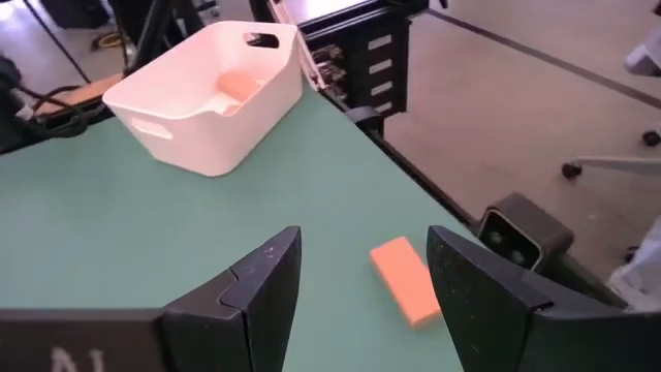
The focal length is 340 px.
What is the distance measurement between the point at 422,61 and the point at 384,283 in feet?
7.619

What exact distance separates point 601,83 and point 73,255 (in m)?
2.435

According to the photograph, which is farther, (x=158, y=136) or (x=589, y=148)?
(x=589, y=148)

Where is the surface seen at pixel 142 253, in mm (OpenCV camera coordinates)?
(-169, 57, 294)

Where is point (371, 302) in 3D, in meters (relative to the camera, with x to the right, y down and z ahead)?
(0.027, 0.081, 0.239)

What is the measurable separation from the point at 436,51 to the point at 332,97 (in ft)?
7.315

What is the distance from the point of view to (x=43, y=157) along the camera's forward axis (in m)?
0.412

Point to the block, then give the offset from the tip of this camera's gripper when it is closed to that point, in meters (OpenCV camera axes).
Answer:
(406, 279), offset (0.040, 0.043, 0.121)

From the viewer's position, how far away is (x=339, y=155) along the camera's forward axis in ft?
1.163

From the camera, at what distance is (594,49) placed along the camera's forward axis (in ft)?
6.968

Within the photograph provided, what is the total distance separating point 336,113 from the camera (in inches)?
16.22

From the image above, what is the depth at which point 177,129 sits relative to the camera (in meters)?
0.302

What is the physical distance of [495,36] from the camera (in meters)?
2.431

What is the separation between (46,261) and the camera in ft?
0.983

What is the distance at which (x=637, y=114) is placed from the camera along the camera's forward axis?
64.93 inches

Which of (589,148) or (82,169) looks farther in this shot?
(589,148)

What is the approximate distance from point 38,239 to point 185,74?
23.8 cm

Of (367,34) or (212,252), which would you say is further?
(367,34)
